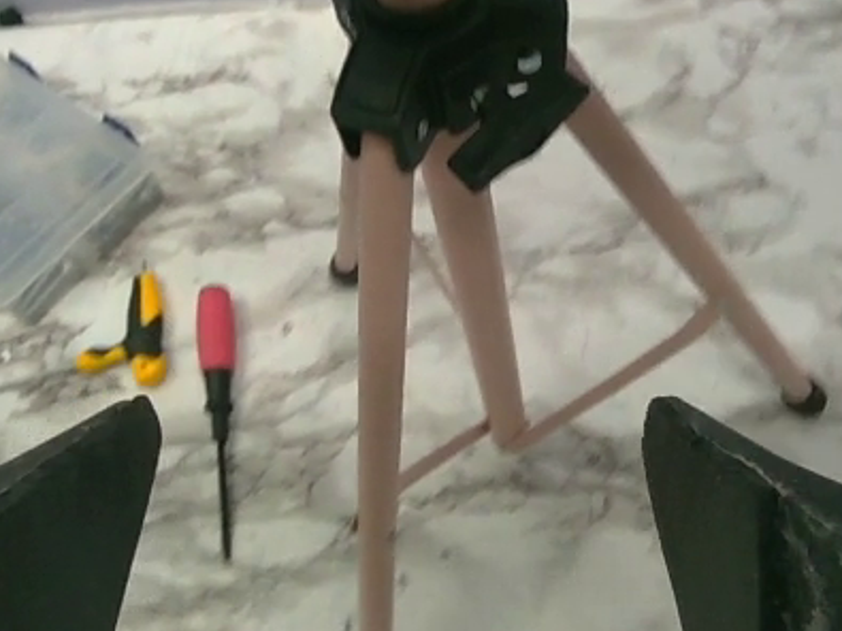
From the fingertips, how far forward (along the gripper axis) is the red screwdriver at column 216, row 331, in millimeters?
224 mm
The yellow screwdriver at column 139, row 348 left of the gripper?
yes
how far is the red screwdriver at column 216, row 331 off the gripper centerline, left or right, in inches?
left by 4.6 in
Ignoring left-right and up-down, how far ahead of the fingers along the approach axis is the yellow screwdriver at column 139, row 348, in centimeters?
22.2 cm
